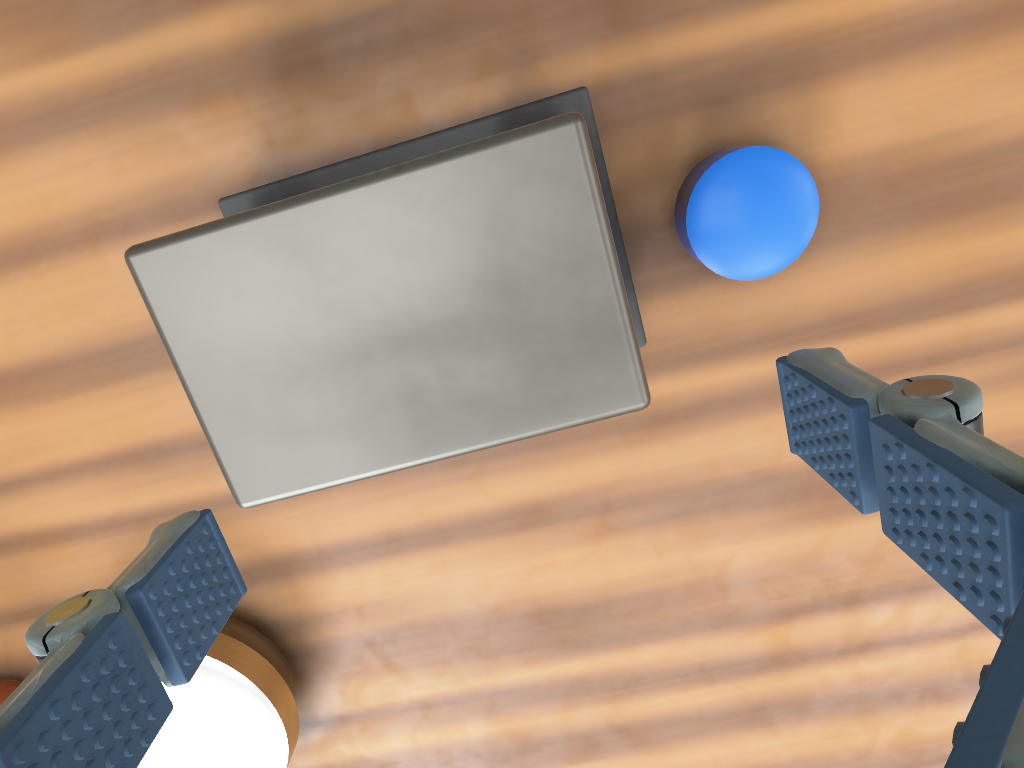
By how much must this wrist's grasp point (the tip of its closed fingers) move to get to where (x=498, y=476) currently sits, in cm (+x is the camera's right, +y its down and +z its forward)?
(-0.4, 2.6, 20.3)

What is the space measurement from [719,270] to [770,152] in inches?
2.03

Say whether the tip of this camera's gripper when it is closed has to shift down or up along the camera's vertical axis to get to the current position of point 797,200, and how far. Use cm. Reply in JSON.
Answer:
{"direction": "up", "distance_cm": 10.0}

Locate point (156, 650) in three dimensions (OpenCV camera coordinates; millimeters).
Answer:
(-72, 54, 142)

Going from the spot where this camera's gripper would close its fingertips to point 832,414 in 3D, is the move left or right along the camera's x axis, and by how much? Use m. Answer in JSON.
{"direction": "right", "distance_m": 0.066}

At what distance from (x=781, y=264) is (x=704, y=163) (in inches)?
2.18

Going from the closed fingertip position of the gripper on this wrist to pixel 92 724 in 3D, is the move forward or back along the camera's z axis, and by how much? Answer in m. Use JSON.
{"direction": "back", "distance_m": 0.052}

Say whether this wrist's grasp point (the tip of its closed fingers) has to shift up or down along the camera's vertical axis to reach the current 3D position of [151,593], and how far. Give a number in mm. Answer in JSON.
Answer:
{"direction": "down", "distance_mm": 19}

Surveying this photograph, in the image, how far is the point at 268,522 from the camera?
38.5 cm

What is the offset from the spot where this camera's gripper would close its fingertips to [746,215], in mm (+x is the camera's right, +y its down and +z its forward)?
(102, -94, 126)

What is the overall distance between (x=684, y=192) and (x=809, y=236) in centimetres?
5.6

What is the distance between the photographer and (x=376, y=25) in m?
0.303

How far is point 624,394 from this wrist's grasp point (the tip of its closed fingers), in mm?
81

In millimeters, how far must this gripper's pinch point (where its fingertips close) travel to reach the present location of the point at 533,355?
72

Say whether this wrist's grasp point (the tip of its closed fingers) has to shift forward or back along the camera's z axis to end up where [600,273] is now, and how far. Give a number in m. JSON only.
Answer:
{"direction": "forward", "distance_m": 0.054}

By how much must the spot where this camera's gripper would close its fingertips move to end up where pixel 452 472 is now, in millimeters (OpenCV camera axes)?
(-29, 24, 203)

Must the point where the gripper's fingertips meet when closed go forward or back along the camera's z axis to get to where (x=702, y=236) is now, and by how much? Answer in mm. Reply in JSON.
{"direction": "forward", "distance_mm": 130}

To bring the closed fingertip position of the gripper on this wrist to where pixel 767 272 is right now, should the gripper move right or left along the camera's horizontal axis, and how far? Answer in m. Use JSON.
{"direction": "right", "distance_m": 0.115}

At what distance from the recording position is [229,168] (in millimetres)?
325

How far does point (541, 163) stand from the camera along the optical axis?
0.213 meters
